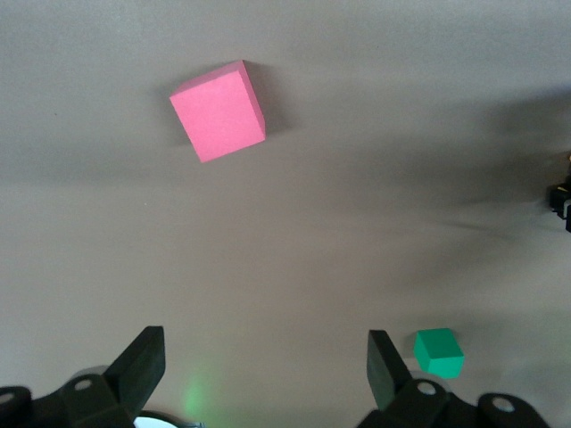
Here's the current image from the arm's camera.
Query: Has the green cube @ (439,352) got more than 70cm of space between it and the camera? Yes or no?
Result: No.
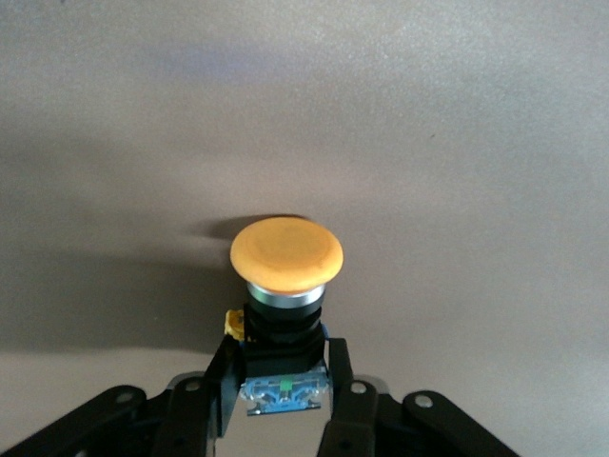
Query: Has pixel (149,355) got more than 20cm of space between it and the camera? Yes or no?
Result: No.
